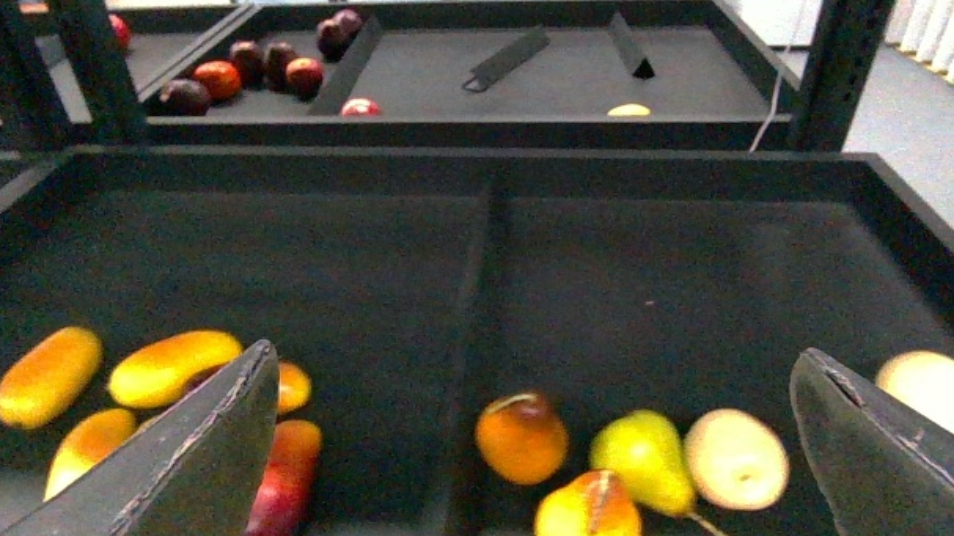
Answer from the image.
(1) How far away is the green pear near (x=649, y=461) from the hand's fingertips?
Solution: It measures 450 millimeters.
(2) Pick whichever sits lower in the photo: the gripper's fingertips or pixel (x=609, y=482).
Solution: In the photo, pixel (x=609, y=482) appears lower than the gripper's fingertips.
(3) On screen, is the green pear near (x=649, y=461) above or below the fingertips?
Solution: In the picture, the green pear near (x=649, y=461) is below the fingertips.
